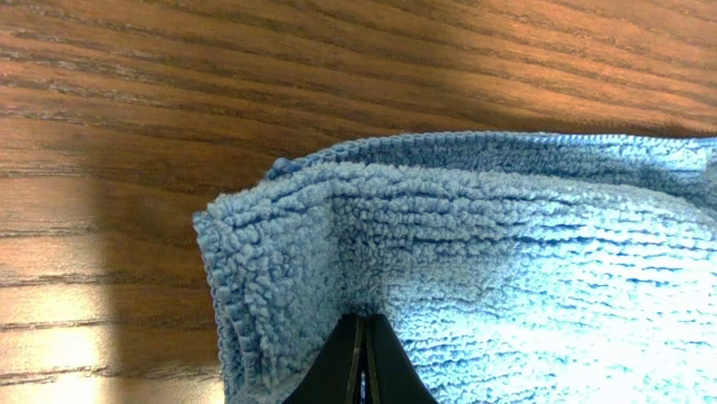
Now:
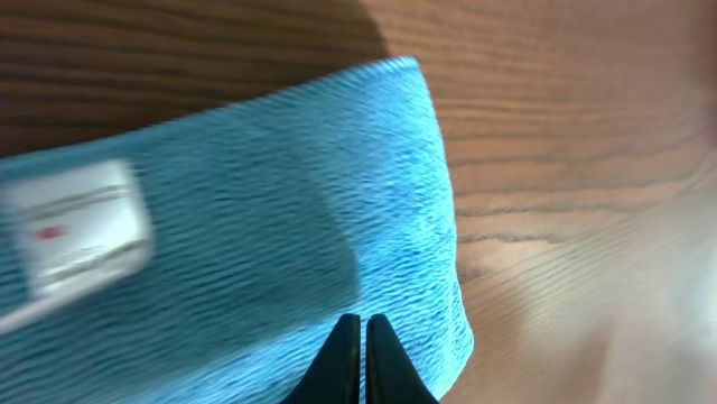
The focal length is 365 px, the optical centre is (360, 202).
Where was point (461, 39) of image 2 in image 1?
[666, 76]
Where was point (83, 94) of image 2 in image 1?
[221, 105]
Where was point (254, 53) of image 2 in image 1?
[419, 72]
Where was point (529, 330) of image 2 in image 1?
out of view
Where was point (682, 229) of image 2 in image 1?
out of view
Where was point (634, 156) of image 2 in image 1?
out of view
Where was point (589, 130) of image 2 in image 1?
out of view
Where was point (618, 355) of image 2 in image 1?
out of view
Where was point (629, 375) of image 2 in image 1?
out of view
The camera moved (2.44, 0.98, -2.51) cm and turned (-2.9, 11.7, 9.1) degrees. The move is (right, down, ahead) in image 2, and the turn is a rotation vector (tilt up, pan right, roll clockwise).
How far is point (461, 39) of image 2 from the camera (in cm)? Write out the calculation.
Same point in image 1: (666, 76)
Lens distortion: small
Corrected for the turn = (666, 76) rotated by (2.9, -11.7, -9.1) degrees = (540, 36)
Shift in x = 540 − 461 = 79 px
Pixels from centre = 540 − 360 = 180 px
Depth = (focal length × move right − pixels from centre × move ahead) ÷ shift = (365 × 2.44 − 180 × (-2.51)) ÷ 79 = (890.6 − (-451.8)) ÷ 79 = 1342.4 ÷ 79 = 17.0 cm
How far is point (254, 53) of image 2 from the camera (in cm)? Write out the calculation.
Same point in image 1: (419, 72)
Lens distortion: small
Corrected for the turn = (419, 72) rotated by (2.9, -11.7, -9.1) degrees = (322, 50)
Shift in x = 322 − 254 = 68 px
Pixels from centre = 322 − 360 = -38 px
Depth = (focal length × move right − pixels from centre × move ahead) ÷ shift = (365 × 2.44 − (-38) × (-2.51)) ÷ 68 = (890.6 − 95.38) ÷ 68 = 795.22 ÷ 68 = 11.7 cm
